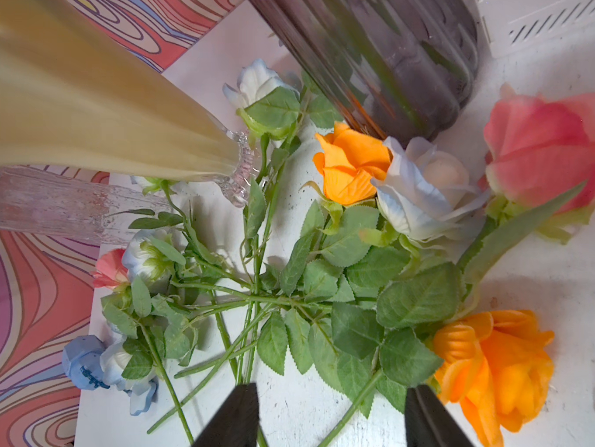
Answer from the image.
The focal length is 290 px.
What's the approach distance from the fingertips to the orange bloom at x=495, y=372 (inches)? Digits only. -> 1.4
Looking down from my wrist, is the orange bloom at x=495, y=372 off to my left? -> No.
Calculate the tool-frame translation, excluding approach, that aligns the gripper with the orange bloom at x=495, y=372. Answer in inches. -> right 2.9, down 1.2
